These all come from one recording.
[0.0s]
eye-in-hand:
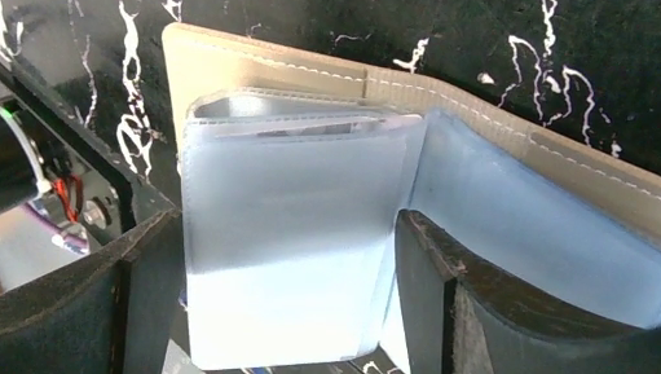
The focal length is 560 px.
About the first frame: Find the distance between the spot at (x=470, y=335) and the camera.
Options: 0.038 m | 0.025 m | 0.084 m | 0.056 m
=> 0.084 m
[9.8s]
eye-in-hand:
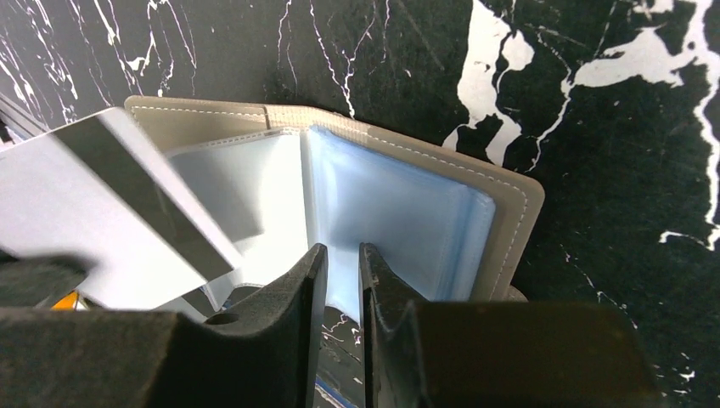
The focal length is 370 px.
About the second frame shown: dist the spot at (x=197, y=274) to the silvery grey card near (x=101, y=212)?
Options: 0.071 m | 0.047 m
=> 0.047 m
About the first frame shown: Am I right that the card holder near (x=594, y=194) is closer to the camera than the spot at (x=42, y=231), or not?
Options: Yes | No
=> Yes
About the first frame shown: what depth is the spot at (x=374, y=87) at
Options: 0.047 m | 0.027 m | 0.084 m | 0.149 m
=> 0.149 m
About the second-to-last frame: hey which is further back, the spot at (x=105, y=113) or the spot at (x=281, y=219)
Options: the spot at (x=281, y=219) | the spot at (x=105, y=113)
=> the spot at (x=105, y=113)
